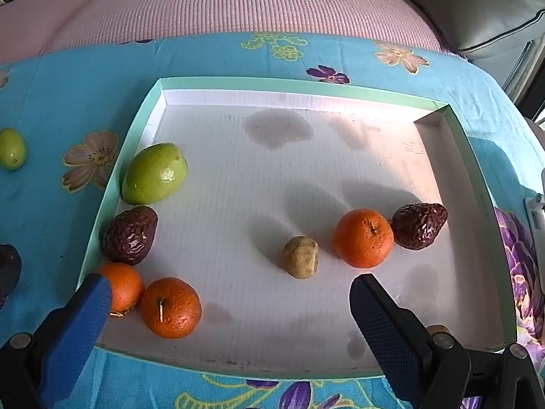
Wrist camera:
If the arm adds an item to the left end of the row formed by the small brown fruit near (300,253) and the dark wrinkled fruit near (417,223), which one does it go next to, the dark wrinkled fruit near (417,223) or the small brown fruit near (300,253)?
the small brown fruit
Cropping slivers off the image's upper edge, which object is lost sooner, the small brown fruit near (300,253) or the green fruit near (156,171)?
the green fruit
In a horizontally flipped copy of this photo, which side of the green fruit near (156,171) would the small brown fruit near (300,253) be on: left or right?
left
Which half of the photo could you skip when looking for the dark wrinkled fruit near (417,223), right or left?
left
